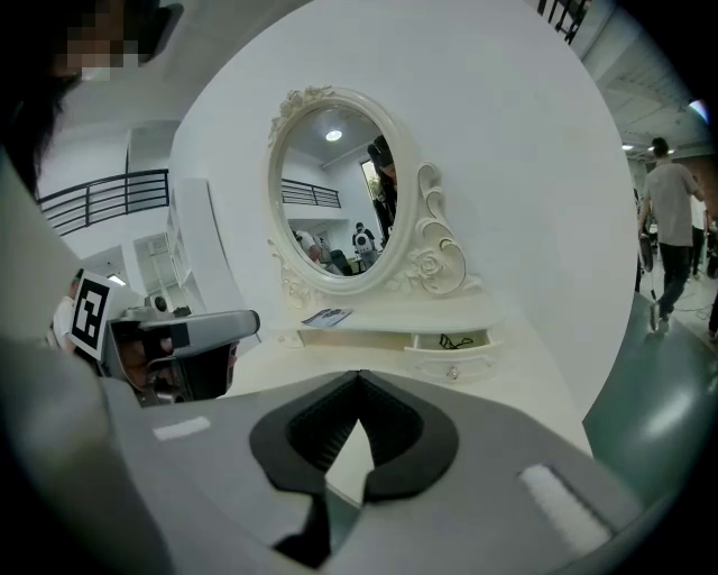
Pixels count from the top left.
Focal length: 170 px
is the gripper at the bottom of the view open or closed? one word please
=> closed
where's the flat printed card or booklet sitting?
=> it's on the white vanity, below the oval mirror.
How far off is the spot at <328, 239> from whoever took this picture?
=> Around 54.4 centimetres.
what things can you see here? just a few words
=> oval mirror, white vanity, drawer, booklet or card, grippers, people
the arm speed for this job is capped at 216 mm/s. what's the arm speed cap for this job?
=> the arm speed is capped at 216 mm/s.
